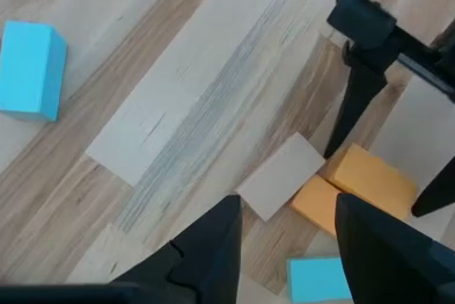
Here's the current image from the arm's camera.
If you cut out the orange-tan block at column 359, row 173 and the light blue block at column 32, row 57 and pasted them in a row reversing their left-to-right order, which would be leftmost, the orange-tan block at column 359, row 173 or the light blue block at column 32, row 57?
1. the orange-tan block
2. the light blue block
1
If you kept only the pixel columns with index above width / 2, would the light blue block at column 32, row 57 still be visible?
1. yes
2. no
2
Suppose the image is mirrored top-to-bottom; is the light blue block at column 32, row 57 then positioned higher in it than the orange-tan block at column 359, row 173?
1. no
2. yes
1
